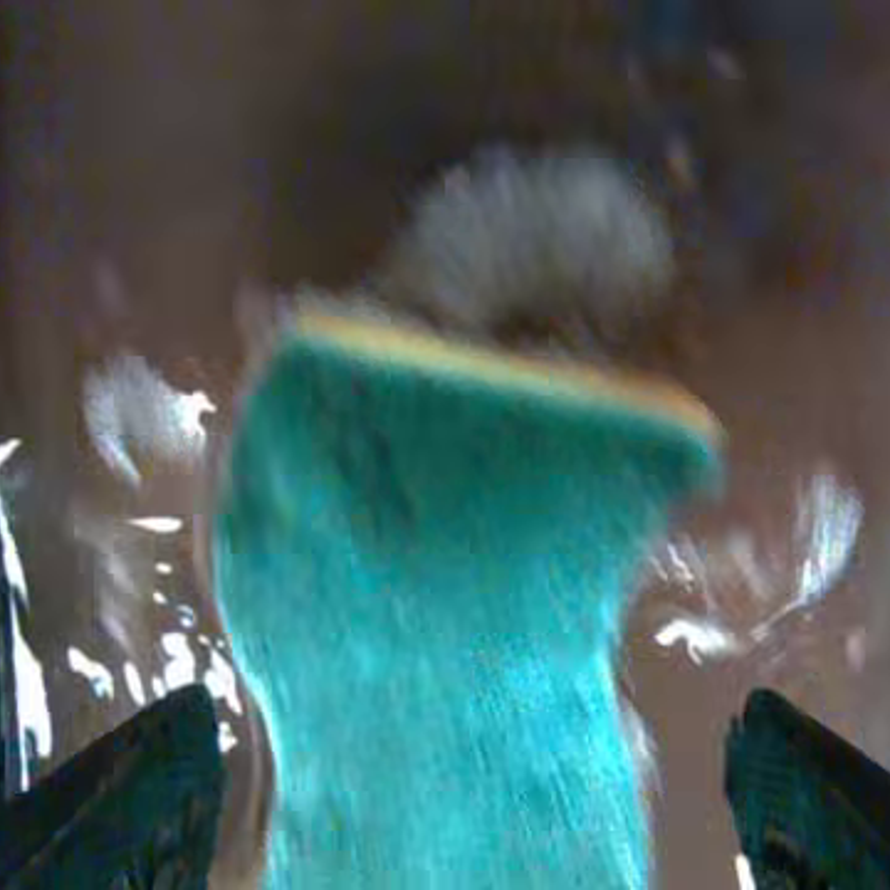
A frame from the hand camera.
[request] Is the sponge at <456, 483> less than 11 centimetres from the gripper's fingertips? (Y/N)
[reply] Y
